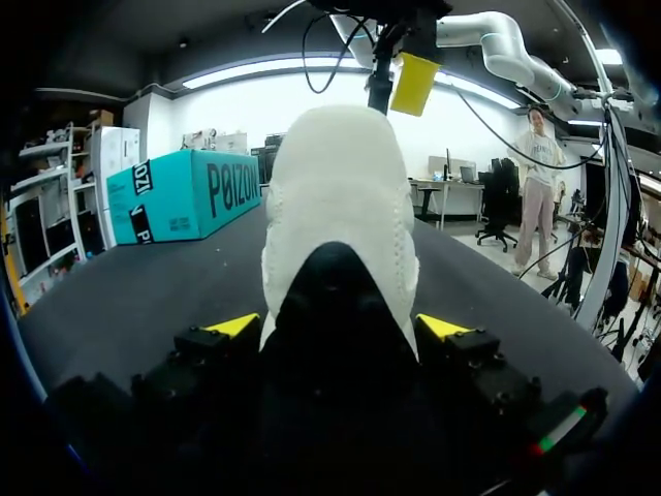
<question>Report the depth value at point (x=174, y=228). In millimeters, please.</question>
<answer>311 millimeters, roughly.</answer>
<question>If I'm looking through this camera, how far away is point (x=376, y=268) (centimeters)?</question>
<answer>Roughly 7.4 centimeters.</answer>
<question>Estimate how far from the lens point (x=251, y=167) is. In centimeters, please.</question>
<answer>Roughly 58.8 centimeters.</answer>
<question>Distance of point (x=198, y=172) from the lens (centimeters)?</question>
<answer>It's 30.4 centimeters away.</answer>
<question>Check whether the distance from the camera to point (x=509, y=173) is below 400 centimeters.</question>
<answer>Yes</answer>
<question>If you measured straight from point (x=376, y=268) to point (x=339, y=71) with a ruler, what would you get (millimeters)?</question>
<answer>It comes to 3503 millimeters.</answer>
